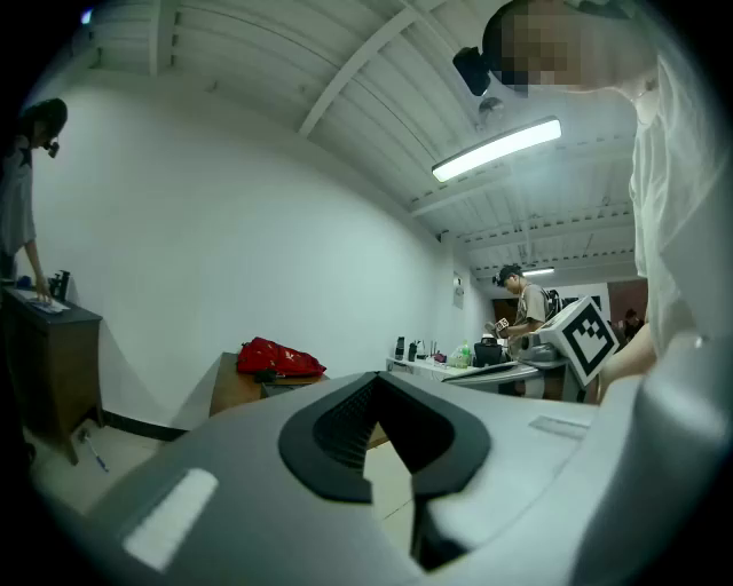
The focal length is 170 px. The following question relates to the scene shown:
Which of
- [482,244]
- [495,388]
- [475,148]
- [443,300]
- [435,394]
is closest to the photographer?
[435,394]

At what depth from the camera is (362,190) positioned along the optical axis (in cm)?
176.4

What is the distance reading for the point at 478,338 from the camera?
4083mm

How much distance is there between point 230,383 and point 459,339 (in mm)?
3099

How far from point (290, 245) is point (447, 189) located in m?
1.999

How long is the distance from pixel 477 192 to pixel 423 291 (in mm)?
1461

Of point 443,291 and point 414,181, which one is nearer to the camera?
point 414,181

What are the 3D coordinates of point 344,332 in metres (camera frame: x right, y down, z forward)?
(-0.222, 0.356, 1.507)

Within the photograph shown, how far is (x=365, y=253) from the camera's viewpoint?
1.734 m

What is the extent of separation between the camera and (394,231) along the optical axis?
81.50 inches

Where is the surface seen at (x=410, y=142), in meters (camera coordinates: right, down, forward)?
(0.427, -1.552, 1.425)

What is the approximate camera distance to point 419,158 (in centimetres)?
160.4

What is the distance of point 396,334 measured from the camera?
197.0 cm

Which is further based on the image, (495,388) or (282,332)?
(282,332)

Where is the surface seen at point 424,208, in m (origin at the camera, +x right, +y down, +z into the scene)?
(0.764, -1.163, 2.197)

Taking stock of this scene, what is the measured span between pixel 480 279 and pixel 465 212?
8.902ft

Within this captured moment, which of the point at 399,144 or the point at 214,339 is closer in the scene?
the point at 214,339

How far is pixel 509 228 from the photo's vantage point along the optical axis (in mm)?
2411

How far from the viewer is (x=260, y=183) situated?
1.067 metres

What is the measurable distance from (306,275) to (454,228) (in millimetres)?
2680

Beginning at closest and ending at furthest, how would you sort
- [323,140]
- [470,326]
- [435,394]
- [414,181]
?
1. [435,394]
2. [323,140]
3. [414,181]
4. [470,326]

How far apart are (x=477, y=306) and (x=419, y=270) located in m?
2.848

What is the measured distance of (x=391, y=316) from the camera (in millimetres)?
1926
